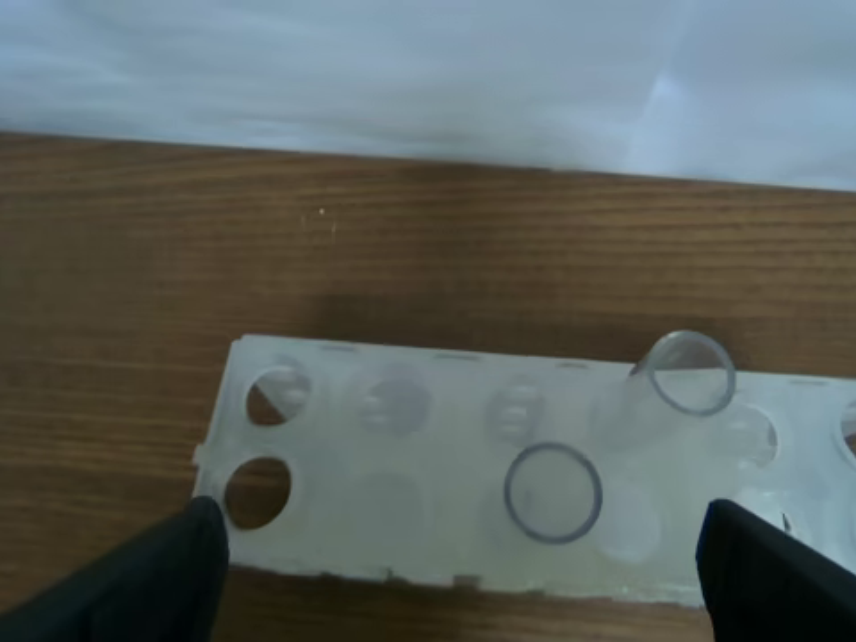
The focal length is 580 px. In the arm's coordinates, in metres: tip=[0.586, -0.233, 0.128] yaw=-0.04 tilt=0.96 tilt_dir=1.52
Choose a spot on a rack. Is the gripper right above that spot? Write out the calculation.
Rack: pixel (437, 466)
Where the gripper would land: (456, 562)
Gap right in the image ≈ -0.006 m
Gap up in the image ≈ 0.022 m
Image right, in the arm's axes = (cos(yaw), sin(yaw)) = (cos(-0.04), sin(-0.04)) = (0.999, -0.040)
Image up, in the arm's axes = (-sin(yaw), cos(yaw)) = (0.040, 0.999)
Move = gap right · image right + gap up · image up = -0.006 · (0.999, -0.040) + 0.022 · (0.040, 0.999) = (-0.005, 0.022) m
Goal = tip + move = (0.586, -0.233) + (-0.005, 0.022) = (0.581, -0.211) m
Length of the move = √((-0.005)² + 0.022²) = 0.023 m
Lined up (within 0.02 m)? 0.023 ≥ 0.02, so no
